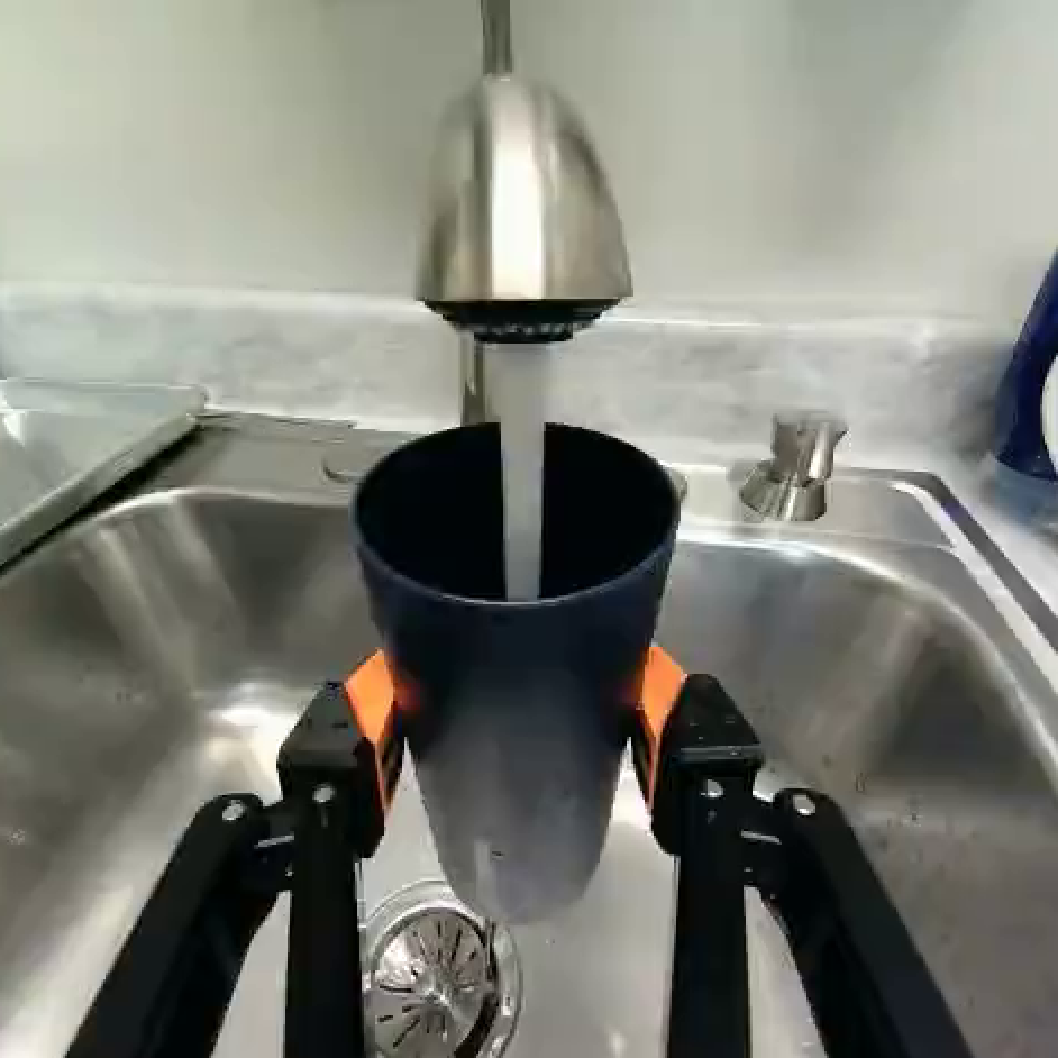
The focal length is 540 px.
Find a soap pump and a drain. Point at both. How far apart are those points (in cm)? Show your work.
Soap pump: at (798, 468), depth ~ 33.3 cm
Drain: at (430, 989), depth ~ 33.9 cm
Offset across the image ~ 40.1 cm
Depth offset = 33.9 - 33.3 = 0.6 cm
Straight-line distance = sqrt(offset across the image**2 + depth offset**2) = sqrt(40.1**2 + 0.6**2) = 40.1 cm
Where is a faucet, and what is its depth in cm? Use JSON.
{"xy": [529, 203], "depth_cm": 11.6}
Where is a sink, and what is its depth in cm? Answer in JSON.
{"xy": [113, 672], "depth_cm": 37.3}
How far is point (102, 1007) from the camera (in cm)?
8.3
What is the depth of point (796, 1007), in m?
0.312
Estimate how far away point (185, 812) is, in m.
0.402
